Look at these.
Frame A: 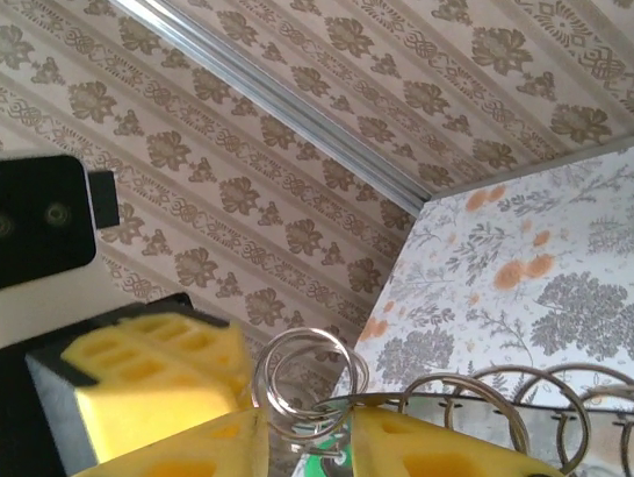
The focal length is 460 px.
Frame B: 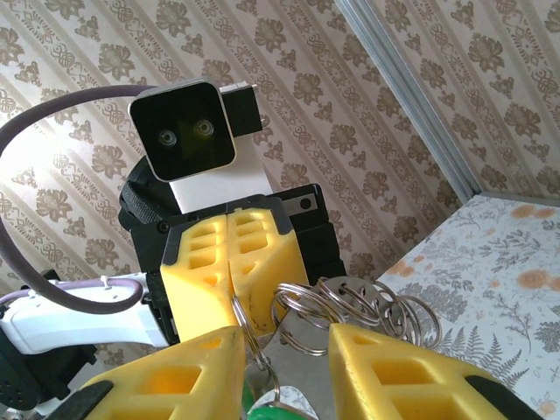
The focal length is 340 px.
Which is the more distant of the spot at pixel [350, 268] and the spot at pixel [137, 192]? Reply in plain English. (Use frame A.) The spot at pixel [350, 268].
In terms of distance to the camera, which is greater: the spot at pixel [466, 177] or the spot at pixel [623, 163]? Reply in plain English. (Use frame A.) My answer is the spot at pixel [466, 177].
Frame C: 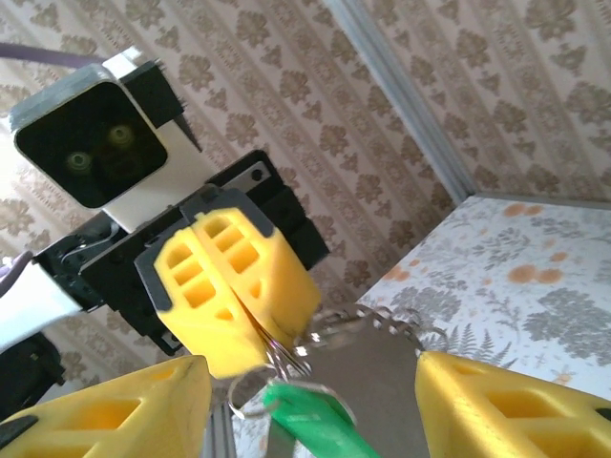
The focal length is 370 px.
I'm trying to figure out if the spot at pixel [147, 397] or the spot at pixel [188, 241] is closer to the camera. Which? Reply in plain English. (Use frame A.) Looks like the spot at pixel [147, 397].
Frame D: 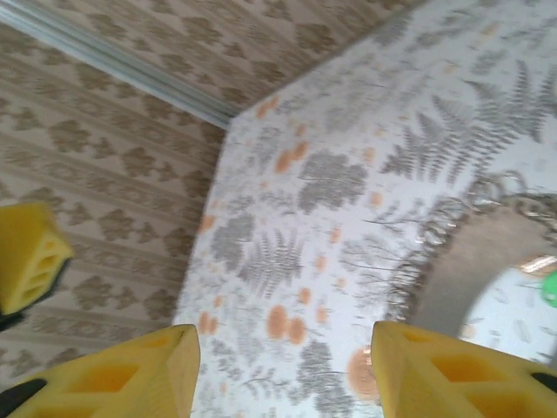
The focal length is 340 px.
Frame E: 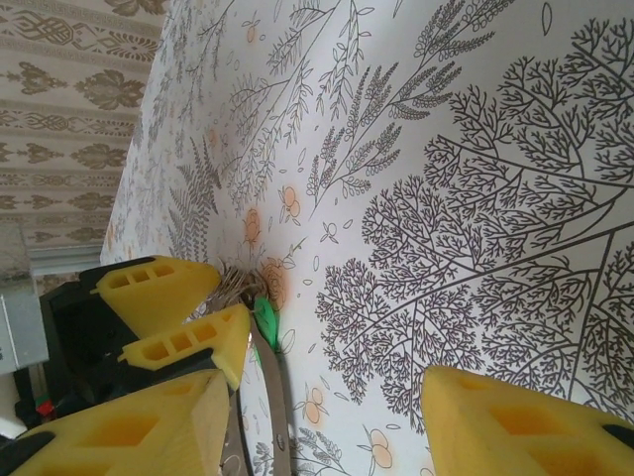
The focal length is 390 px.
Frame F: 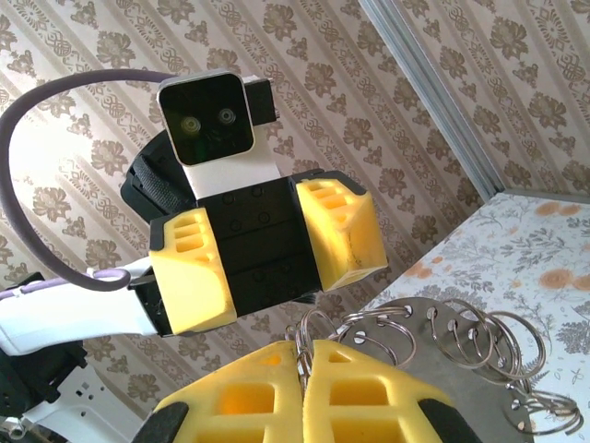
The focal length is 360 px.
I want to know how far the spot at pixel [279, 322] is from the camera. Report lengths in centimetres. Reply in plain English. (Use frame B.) I'd say 10.9 cm.
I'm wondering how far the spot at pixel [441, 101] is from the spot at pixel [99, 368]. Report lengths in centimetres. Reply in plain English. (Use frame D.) 34.0 cm
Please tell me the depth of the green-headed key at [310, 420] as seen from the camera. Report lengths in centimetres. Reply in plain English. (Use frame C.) I'd say 10.8 cm.
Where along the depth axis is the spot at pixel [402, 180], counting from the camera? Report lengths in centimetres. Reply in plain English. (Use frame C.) Depth: 86.3 cm.
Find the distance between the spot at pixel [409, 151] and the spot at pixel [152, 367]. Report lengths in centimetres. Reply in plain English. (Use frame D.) roughly 31.8 cm
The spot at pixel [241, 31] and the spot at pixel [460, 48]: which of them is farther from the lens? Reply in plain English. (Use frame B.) Farther: the spot at pixel [241, 31]
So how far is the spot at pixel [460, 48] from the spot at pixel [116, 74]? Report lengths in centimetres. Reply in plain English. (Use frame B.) Around 64.4 cm.
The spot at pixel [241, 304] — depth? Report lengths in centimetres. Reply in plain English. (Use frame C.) The spot at pixel [241, 304] sits about 11.9 cm away.
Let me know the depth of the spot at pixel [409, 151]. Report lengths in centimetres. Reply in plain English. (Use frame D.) Roughly 33.2 cm from the viewpoint.
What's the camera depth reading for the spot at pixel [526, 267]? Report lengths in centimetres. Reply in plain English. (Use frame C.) Looks like 56.8 cm.
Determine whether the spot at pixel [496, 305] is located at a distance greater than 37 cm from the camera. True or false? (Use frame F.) true
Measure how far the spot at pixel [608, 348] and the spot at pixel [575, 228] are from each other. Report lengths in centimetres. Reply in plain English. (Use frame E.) Roughly 2.9 cm in a straight line.
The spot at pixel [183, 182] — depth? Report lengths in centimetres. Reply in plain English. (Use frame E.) The camera is 32.6 cm from the spot at pixel [183, 182].
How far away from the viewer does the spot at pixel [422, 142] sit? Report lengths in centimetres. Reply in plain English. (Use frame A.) Roughly 74.4 cm.
